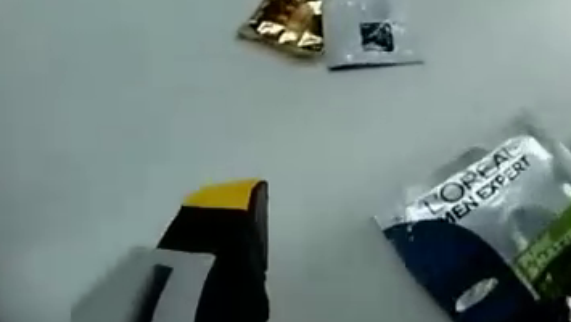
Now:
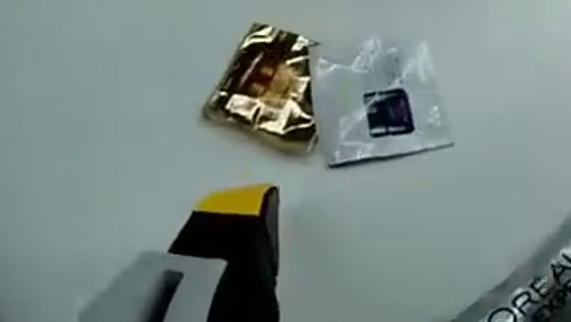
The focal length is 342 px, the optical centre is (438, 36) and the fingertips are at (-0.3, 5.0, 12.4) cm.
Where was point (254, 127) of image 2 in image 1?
[278, 42]
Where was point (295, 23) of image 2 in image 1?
out of view
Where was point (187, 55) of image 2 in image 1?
out of view
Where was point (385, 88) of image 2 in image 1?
[376, 21]
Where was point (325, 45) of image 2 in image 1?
out of view
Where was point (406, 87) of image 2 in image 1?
[391, 23]
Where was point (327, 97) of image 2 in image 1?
[333, 25]
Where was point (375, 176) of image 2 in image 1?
[364, 79]
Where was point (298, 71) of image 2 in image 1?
[313, 9]
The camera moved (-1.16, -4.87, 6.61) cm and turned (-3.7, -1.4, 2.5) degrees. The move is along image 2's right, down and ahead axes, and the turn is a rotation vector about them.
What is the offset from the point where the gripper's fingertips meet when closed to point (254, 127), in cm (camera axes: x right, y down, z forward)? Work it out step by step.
Match in image 1: (278, 42)
Lens distortion: too large to triangulate
Depth by eye ≈ 14.3 cm
Right of the camera ≈ -8.8 cm
Down from the camera ≈ 4.4 cm
Offset = (right, down, depth) − fingertips = (-8.8, 4.4, 14.3) − (-0.3, 5.0, 12.4) = (-8.5, -0.6, 1.9) cm
Between the fingers? no
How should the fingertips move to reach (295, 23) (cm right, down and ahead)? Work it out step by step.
Match in image 1: out of view, so can't triangulate
Depth by eye ≈ 18.5 cm
Right of the camera ≈ -8.3 cm
Down from the camera ≈ -0.7 cm
Offset = (right, down, depth) − fingertips = (-8.3, -0.7, 18.5) − (-0.3, 5.0, 12.4) = (-8.0, -5.7, 6.1) cm
Between the fingers? no
